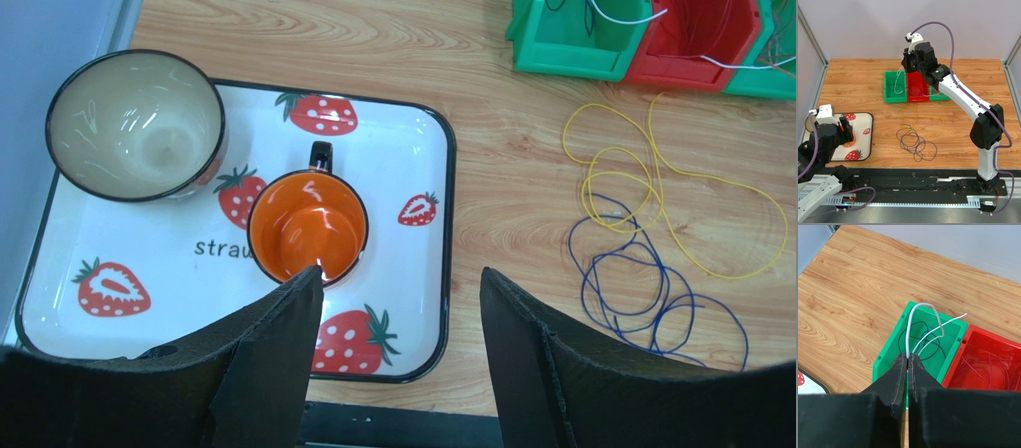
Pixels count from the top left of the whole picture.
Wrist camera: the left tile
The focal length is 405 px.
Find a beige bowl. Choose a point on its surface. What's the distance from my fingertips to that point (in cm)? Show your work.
Where the fingertips would meet: pixel (401, 279), depth ≈ 14.9 cm
Beige bowl: pixel (136, 127), depth ≈ 35.0 cm
Ahead = object depth - fingertip depth = 35.0 - 14.9 = 20.1 cm
Right of the fingertips ≈ -23.4 cm
Down from the fingertips ≈ -10.7 cm
Total distance = √(ahead² + right² + down²) = √(20.1² + (-23.4)² + (-10.7)²) = 32.7 cm
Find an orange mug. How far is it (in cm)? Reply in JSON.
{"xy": [307, 229], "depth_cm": 37.0}
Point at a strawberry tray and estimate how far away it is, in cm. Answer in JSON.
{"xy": [439, 233], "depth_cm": 39.1}
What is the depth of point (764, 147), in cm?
47.1
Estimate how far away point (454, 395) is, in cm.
36.8
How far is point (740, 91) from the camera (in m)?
0.446
